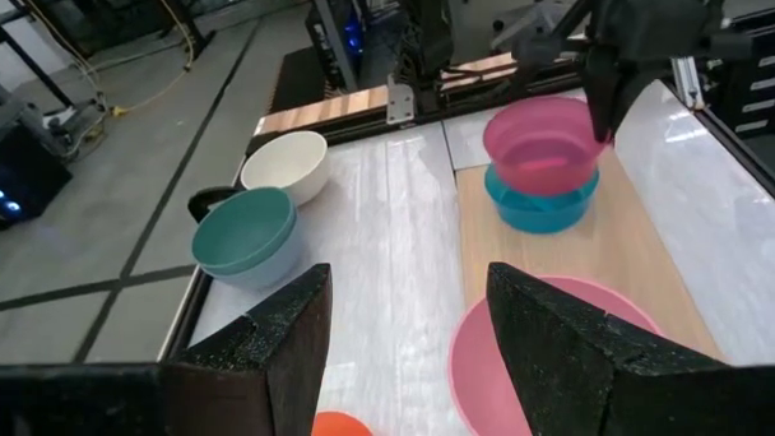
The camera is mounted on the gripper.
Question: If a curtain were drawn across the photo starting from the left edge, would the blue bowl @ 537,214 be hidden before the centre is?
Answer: No.

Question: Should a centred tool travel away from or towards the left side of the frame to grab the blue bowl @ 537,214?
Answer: Away from.

